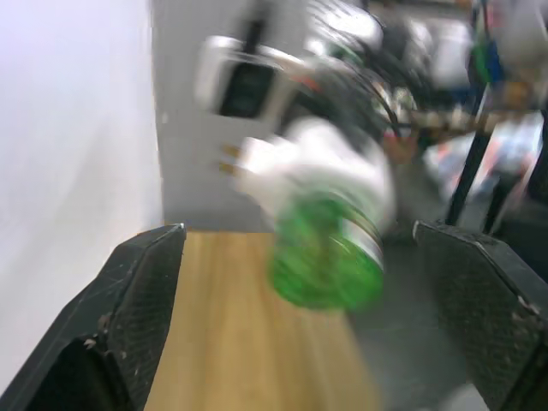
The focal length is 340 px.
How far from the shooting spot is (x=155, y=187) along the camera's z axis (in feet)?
2.035

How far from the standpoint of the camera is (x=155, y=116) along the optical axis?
609mm

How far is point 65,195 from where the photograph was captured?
29.4 cm

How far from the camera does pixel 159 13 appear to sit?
540 millimetres

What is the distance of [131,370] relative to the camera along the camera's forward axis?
6.4cm

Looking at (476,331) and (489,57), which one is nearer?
(476,331)

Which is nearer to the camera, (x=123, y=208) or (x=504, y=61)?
(x=504, y=61)

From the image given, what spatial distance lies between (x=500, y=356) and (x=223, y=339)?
34.7 cm

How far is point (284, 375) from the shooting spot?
33.9 centimetres

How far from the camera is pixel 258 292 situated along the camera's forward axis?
45.0cm

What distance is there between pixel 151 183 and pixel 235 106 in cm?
40.8

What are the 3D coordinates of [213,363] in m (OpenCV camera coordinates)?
(-0.062, 0.164, 0.347)

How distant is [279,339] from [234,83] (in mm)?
282

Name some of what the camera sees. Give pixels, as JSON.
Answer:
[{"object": "bottle", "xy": [324, 258]}]

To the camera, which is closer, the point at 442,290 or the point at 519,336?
the point at 519,336

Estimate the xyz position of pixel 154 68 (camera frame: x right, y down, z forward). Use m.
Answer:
(-0.204, -0.233, 0.576)

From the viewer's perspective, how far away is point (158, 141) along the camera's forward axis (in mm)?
627

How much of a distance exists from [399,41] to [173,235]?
0.272m
